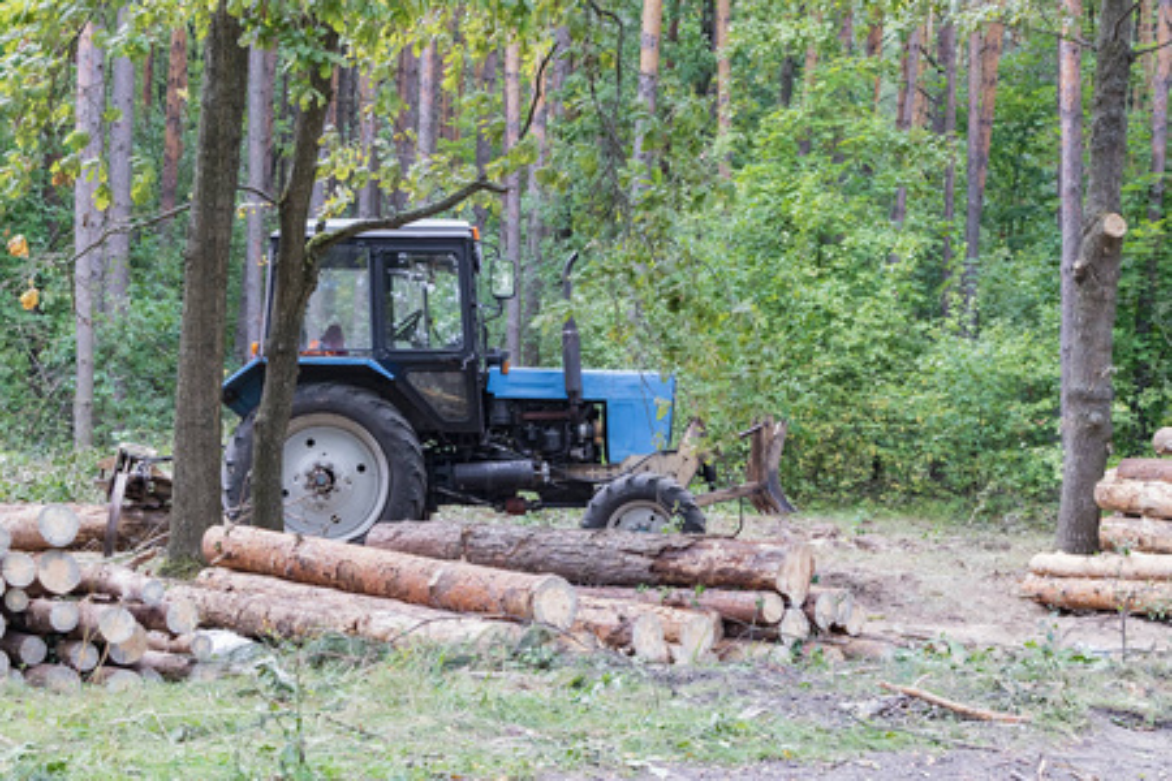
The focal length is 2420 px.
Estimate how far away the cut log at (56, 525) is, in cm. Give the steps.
Edge pixels: (58, 504), (58, 548)
Physical span ≈ 22.3 cm
Span in pixels = 548 - 504 = 44 px
Depth = focal length * physical span / span in pixels = 2420 * 22.3 / 44 = 1226.5 cm
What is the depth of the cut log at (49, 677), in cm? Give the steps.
Edge pixels: (24, 676), (81, 680)
Physical span ≈ 26.9 cm
Span in pixels = sqrt((81 - 24)^2 + (680 - 676)^2) = 57 px
Depth = focal length * physical span / span in pixels = 2420 * 26.9 / 57 = 1142.1 cm
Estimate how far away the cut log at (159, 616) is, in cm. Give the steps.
Edge pixels: (136, 620), (197, 611)
Physical span ≈ 30.5 cm
Span in pixels = sqrt((197 - 136)^2 + (620 - 611)^2) = 62 px
Depth = focal length * physical span / span in pixels = 2420 * 30.5 / 62 = 1190.5 cm
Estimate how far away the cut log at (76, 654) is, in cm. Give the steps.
Edge pixels: (53, 654), (100, 654)
Physical span ≈ 22.0 cm
Span in pixels = 100 - 53 = 47 px
Depth = focal length * physical span / span in pixels = 2420 * 22.0 / 47 = 1132.8 cm
